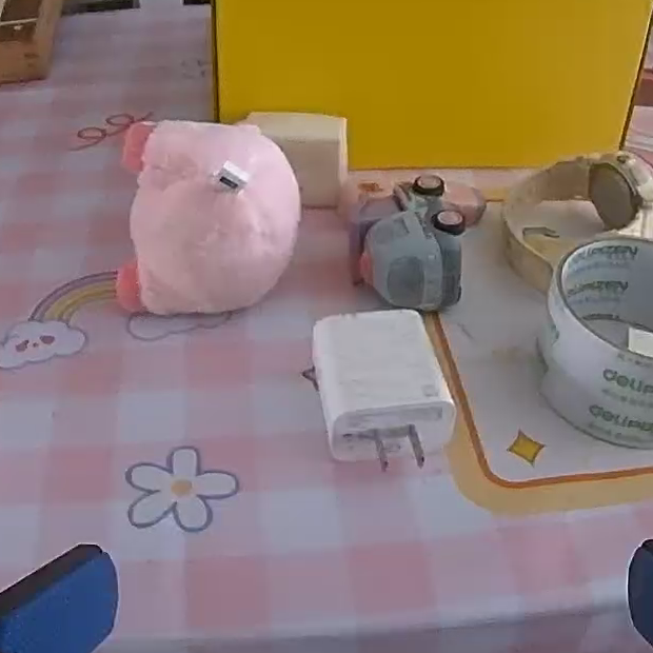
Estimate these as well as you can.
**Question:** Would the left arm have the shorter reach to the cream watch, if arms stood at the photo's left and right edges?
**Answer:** no

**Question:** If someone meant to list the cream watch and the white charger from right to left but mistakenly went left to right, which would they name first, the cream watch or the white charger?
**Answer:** the white charger

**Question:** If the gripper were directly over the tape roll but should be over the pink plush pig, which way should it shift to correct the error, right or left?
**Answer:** left

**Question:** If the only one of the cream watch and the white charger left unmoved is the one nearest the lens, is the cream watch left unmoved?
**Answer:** no

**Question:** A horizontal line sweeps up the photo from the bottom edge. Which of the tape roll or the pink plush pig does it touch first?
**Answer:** the tape roll

